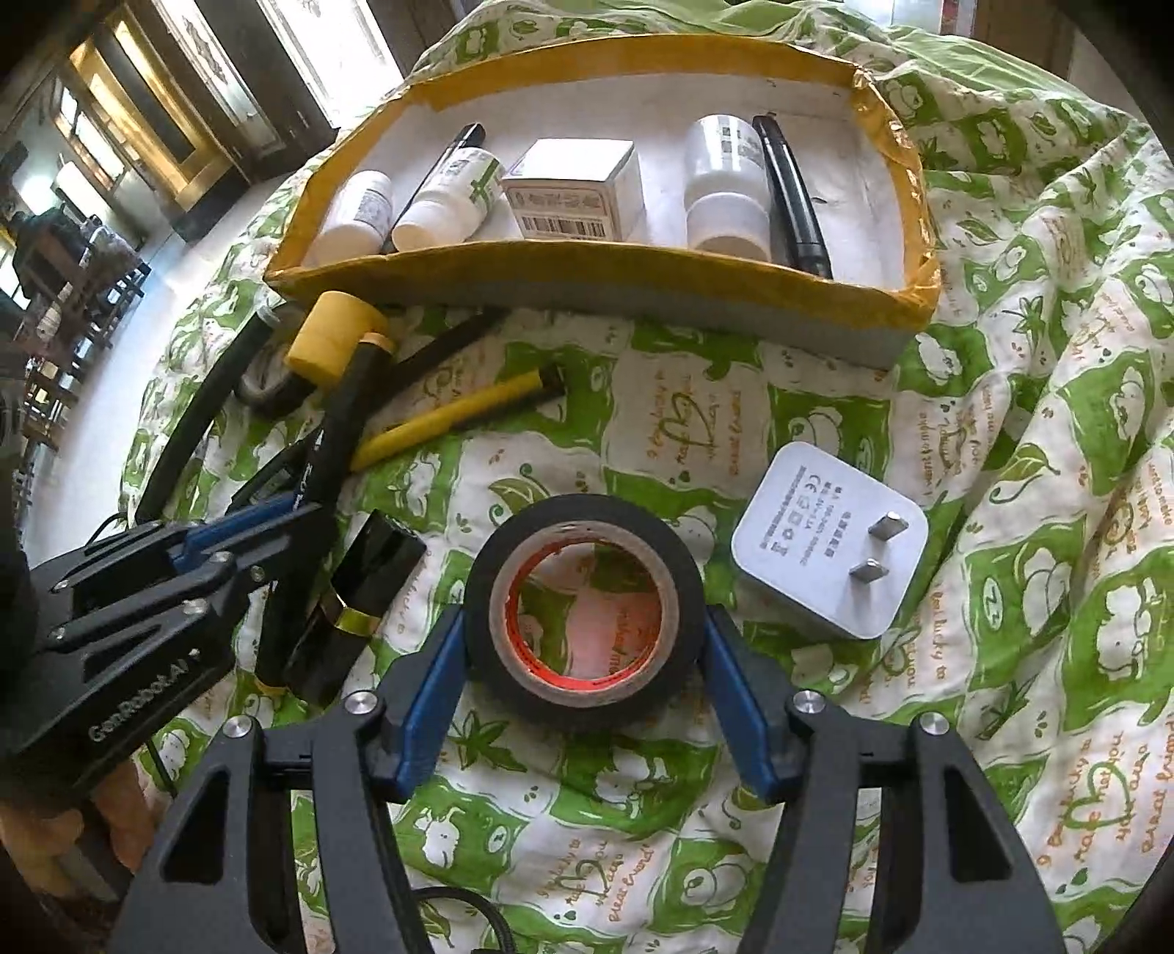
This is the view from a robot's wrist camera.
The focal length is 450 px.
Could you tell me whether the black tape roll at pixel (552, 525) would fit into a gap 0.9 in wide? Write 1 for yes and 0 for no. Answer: 0
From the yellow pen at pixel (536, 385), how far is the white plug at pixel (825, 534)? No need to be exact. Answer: 10 cm
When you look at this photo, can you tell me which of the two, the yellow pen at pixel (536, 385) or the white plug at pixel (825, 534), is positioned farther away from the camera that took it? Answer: The yellow pen
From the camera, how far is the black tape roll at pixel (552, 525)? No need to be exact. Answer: 11 cm
